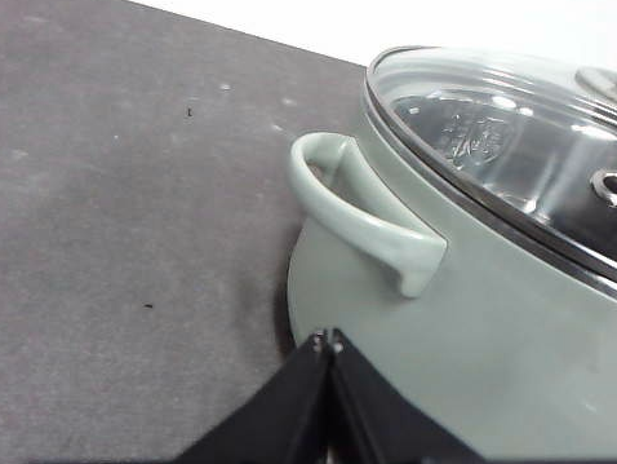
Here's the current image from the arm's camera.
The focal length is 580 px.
Input: Going by depth from the camera, is the surface at <425, 238> the nearer one relative to the surface at <154, 89>?
(a) Yes
(b) No
Output: a
Input: Camera distance of the surface at <417, 318>?
(a) 0.20 metres
(b) 0.31 metres
(c) 0.47 metres
(d) 0.73 metres
Output: a
Input: Measure how far the surface at <35, 94> and the surface at <457, 228> are from each other.
(a) 0.18 metres
(b) 0.37 metres
Output: b
Input: Estimate the camera's range to the surface at <269, 53>.
(a) 2.03 metres
(b) 3.48 metres
(c) 1.18 metres
(d) 0.69 metres
Output: d
